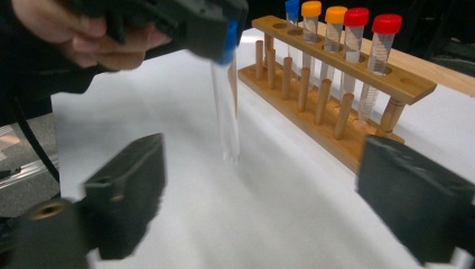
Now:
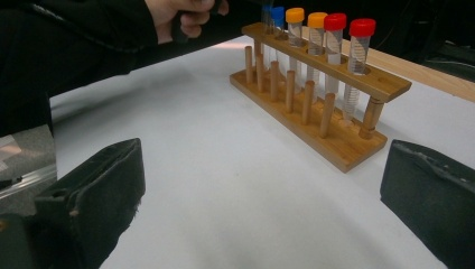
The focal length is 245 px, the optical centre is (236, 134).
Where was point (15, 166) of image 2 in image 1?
[13, 156]
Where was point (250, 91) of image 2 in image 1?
[259, 87]
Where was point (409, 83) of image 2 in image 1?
[434, 85]
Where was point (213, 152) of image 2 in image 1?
[221, 152]
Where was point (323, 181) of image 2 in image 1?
[337, 184]
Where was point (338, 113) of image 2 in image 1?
[353, 114]
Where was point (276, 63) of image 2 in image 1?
[289, 59]
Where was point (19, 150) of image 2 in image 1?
[18, 140]
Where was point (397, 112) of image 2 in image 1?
[412, 113]
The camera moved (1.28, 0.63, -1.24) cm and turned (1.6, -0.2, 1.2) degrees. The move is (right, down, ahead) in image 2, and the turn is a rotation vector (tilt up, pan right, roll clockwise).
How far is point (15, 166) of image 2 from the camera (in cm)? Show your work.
In image 1: (13, 156)
Lens distortion: small
With the camera's turn undone = (13, 156) rotated by (-1.6, 0.2, -1.2) degrees = (14, 167)
Disparity in x = 14 - 15 = -1 px, too small to triangulate
Estimated depth ≈ 120.0 cm
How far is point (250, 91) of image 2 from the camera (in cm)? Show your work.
In image 1: (259, 87)
Lens distortion: small
With the camera's turn undone = (259, 87) rotated by (-1.6, 0.2, -1.2) degrees = (259, 94)
Disparity in x = 259 - 250 = 9 px, too small to triangulate
Estimated depth ≈ 36.6 cm
